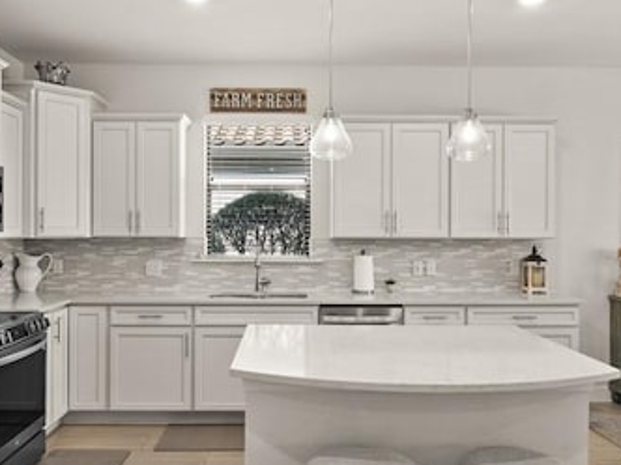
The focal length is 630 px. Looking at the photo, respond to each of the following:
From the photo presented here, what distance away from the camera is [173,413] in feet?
14.7

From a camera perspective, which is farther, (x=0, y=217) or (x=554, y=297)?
(x=554, y=297)

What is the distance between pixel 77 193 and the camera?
448 centimetres

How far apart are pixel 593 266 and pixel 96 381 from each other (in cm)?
398

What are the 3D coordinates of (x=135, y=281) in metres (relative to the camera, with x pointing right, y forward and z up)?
(-1.39, 4.93, -0.38)

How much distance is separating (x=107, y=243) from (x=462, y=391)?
11.9 feet

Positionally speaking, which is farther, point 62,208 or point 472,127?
point 62,208

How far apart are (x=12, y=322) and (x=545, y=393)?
8.64ft

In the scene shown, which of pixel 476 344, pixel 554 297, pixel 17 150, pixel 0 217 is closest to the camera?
pixel 476 344

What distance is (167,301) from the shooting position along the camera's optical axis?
4322 millimetres

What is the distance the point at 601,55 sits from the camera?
4.90 meters

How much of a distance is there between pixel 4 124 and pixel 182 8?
1390 millimetres

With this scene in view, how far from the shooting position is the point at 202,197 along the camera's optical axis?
499 cm

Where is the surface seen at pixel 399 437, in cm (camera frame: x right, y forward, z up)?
(32, 229, -75)

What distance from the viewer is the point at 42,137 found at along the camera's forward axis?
428cm

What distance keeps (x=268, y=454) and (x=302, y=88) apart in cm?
340

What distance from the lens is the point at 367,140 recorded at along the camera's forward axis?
4.77 metres

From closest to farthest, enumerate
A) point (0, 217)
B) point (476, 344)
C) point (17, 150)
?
point (476, 344)
point (0, 217)
point (17, 150)

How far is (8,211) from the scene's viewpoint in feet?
13.1

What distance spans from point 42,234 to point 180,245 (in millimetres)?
1082

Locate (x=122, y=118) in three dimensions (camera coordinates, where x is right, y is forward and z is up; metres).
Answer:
(-1.39, 4.59, 0.84)

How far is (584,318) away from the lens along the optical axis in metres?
5.22

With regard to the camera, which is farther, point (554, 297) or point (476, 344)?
point (554, 297)
